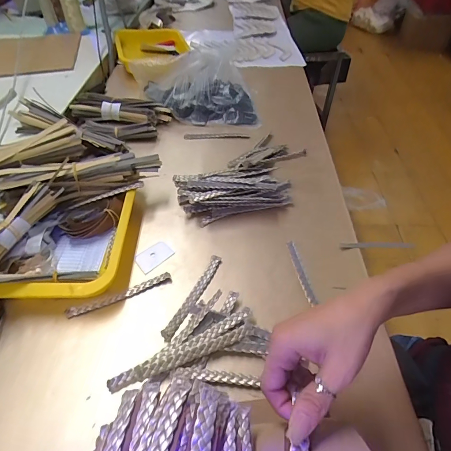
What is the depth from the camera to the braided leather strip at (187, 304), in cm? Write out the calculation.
Edges: (220, 257), (164, 339)
Actual span across the view ≈ 13.1 cm
Span in the image = √((220 - 164)² + (339 - 257)²) = 99 px
Focal length ≈ 330 px
Depth = focal length · actual span / span in the image = 330 · 13.1 / 99 = 43.7 cm
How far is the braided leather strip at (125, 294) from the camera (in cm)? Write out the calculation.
Edges: (65, 315), (170, 276)
Actual span across the view ≈ 14.6 cm
Span in the image = √((170 - 65)² + (315 - 276)²) = 112 px
Depth = focal length · actual span / span in the image = 330 · 14.6 / 112 = 43.0 cm
